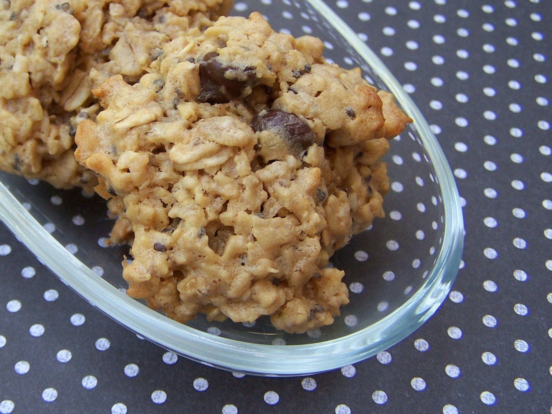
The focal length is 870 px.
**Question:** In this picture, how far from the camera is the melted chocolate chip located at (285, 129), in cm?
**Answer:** 14.8 centimeters or so.

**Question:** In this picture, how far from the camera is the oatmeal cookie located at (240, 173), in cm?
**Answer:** 14.5 centimeters or so.

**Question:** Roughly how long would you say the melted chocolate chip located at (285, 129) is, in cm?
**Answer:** 1.1 centimeters or so.

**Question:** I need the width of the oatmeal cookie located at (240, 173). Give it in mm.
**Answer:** Looks like 52 millimeters.

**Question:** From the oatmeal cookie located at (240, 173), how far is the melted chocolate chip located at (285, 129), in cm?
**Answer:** Around 1.1 centimeters.

